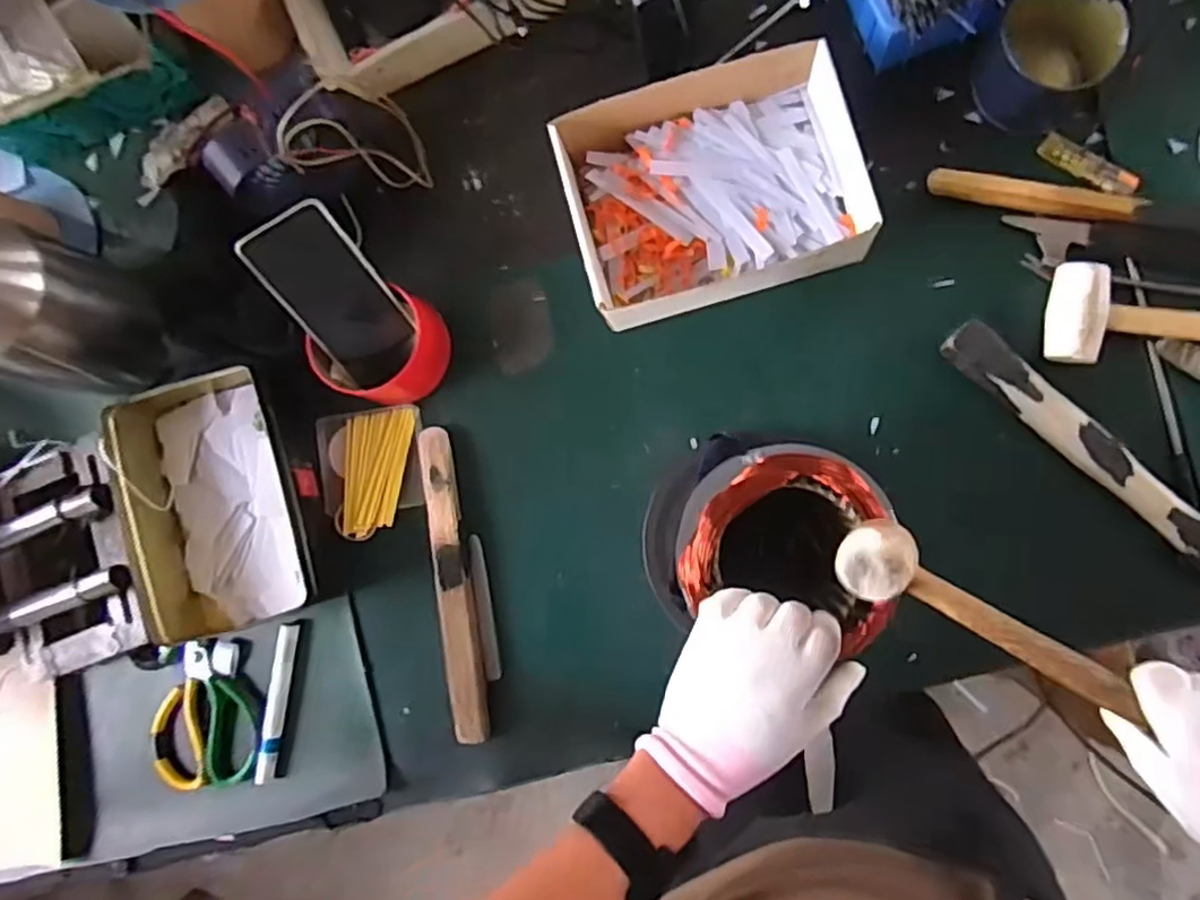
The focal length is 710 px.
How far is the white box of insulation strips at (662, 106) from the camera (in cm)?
61.8
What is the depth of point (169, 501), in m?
0.60
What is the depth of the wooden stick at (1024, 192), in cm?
62.3
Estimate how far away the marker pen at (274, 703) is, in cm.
64.4
